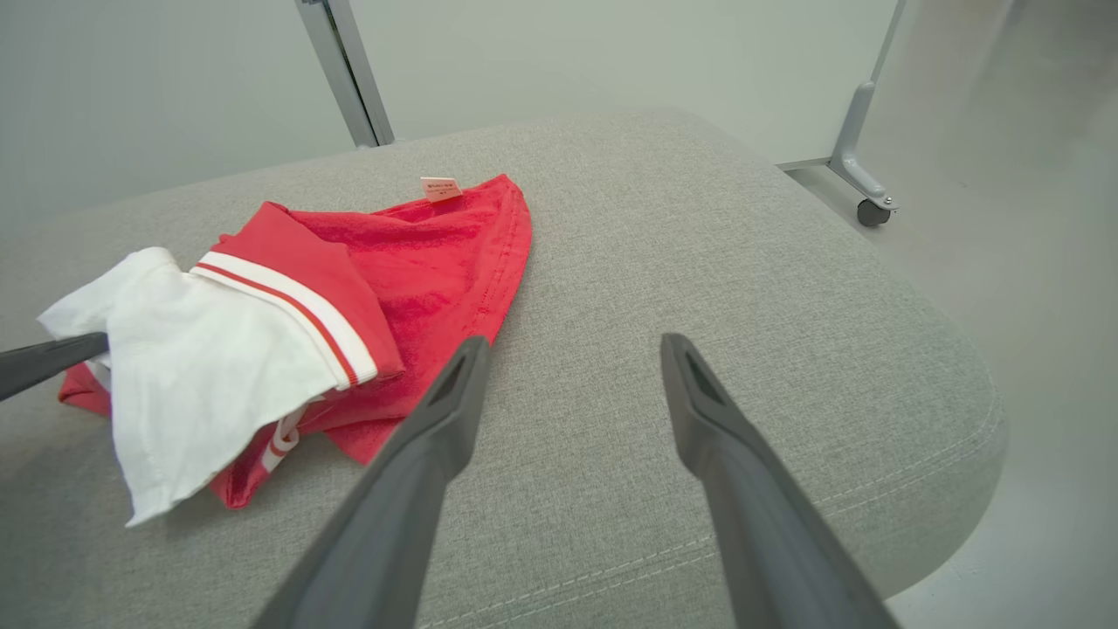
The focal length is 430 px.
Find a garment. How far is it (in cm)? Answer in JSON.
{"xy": [389, 282], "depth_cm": 28.5}
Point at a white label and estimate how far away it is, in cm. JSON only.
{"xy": [440, 186], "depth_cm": 32.3}
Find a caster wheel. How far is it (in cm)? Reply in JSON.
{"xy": [871, 215], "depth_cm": 94.7}
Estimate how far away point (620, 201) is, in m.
0.359
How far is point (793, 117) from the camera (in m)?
0.930
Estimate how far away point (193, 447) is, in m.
0.193
